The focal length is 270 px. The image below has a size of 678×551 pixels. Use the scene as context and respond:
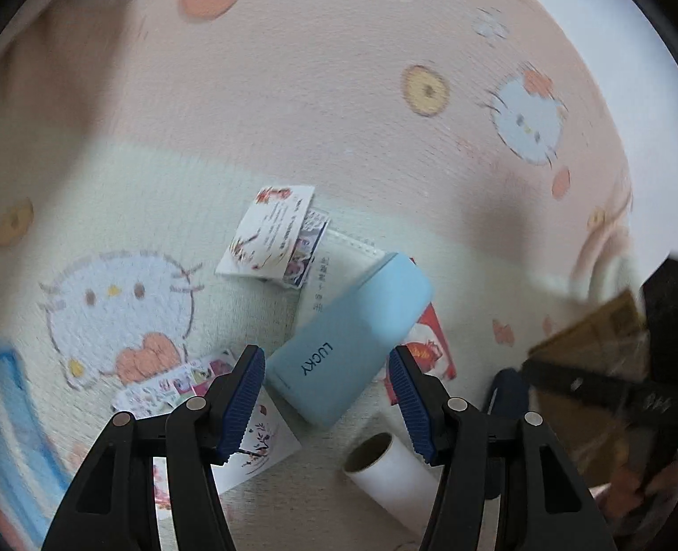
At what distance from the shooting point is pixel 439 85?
24.2 cm

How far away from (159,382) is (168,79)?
270 millimetres

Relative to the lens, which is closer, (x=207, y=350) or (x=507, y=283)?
(x=207, y=350)

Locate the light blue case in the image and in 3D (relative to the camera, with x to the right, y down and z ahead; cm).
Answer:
[348,341], at (0.6, 4.1, 16.8)

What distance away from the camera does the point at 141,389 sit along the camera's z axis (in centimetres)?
12.4

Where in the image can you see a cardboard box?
[591,346]

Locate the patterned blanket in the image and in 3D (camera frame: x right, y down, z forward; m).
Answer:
(292, 97), at (-0.044, -0.176, 0.223)

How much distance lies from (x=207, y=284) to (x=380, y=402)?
6.34 inches

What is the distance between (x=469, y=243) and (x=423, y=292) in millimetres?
208

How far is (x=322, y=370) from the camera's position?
0.15 meters

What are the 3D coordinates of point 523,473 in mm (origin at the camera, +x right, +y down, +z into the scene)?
(50, 52, 45)

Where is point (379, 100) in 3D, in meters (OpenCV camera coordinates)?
(0.044, -0.186, 0.244)

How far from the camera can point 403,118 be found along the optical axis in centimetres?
26.2

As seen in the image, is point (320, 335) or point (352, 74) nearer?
point (320, 335)

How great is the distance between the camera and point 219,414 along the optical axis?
69mm

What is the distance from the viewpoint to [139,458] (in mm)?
49

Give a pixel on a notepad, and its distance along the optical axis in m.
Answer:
[337, 261], 0.237 m

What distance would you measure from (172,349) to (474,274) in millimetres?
359

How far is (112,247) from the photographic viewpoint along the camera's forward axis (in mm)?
156

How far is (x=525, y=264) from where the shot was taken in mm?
444

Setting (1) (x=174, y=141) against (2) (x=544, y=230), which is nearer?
(1) (x=174, y=141)
